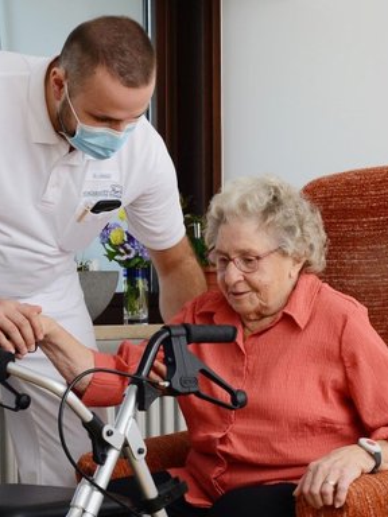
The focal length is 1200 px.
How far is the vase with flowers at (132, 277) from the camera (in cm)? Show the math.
Endpoints: (117, 218), (147, 322)
True size ≈ 30.6 cm
Size in the image = √((147 - 117)² + (322 - 218)²) = 108 px
Depth = focal length · true size / size in the image = 1200 · 30.6 / 108 = 340.0 cm
